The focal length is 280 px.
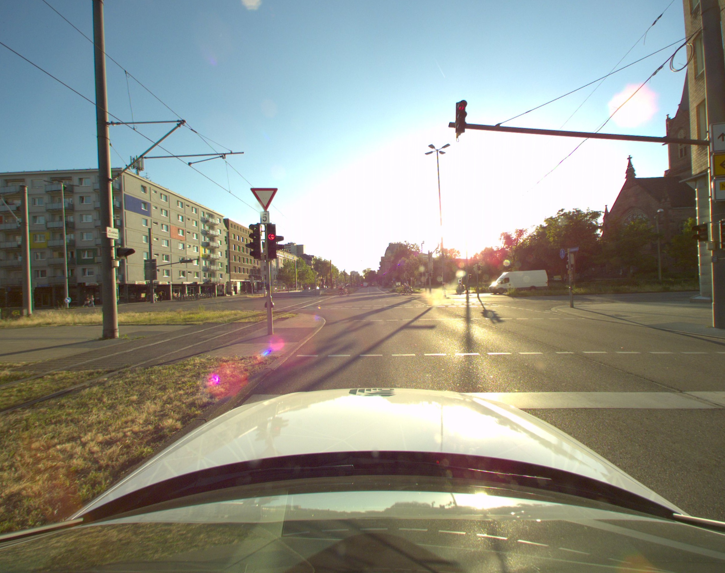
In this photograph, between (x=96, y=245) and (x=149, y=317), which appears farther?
(x=96, y=245)

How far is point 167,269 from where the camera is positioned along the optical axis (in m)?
52.9

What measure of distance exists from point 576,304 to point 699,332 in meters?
10.5

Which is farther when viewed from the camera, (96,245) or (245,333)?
(96,245)

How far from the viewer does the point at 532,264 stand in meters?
68.3

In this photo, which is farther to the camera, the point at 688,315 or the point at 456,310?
the point at 456,310

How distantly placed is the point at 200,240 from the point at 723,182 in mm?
72888

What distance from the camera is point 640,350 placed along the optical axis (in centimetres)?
598

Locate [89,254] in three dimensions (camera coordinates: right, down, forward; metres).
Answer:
(-42.91, -4.99, 44.45)

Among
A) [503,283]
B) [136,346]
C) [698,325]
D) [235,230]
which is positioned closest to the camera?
[136,346]

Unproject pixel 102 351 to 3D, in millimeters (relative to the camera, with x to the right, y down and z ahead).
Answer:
(-6811, 1681, 7425)

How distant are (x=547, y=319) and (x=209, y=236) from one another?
71989mm

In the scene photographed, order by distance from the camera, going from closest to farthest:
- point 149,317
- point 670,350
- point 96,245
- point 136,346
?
point 670,350 → point 136,346 → point 149,317 → point 96,245

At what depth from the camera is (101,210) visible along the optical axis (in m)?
9.06

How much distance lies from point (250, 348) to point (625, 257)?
5423 centimetres

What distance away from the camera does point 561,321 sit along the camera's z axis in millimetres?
10701

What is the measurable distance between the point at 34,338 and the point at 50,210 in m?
53.1

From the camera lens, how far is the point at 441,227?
2676cm

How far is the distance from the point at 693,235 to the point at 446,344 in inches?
350

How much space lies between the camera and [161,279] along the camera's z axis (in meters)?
51.4

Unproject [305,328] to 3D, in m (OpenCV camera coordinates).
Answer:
(-1.99, 1.48, 9.85)

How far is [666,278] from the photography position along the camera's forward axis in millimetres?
40508

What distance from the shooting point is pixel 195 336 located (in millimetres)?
9337
